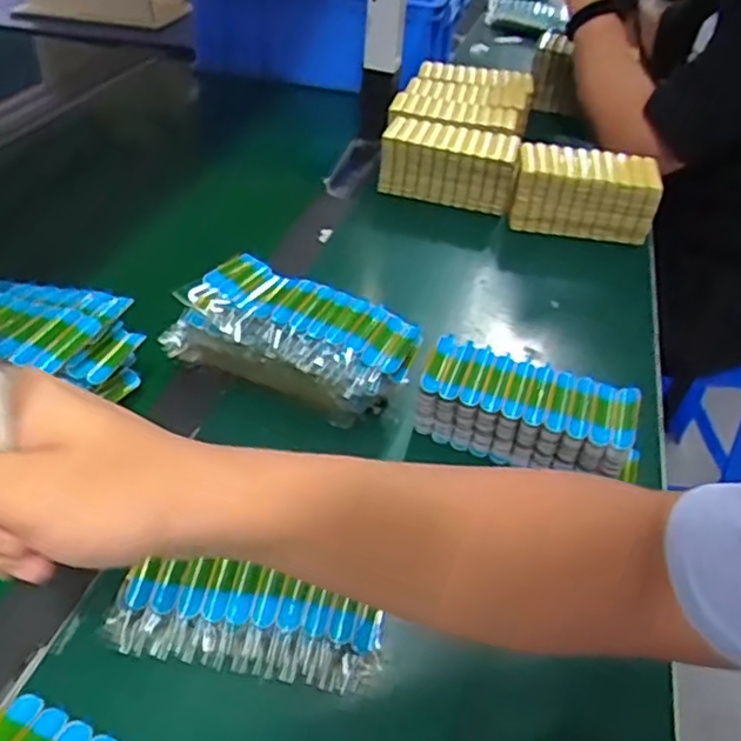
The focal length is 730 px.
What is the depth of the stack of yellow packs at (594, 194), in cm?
85.0
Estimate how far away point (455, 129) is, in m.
0.905
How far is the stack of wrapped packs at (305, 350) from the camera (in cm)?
57.6
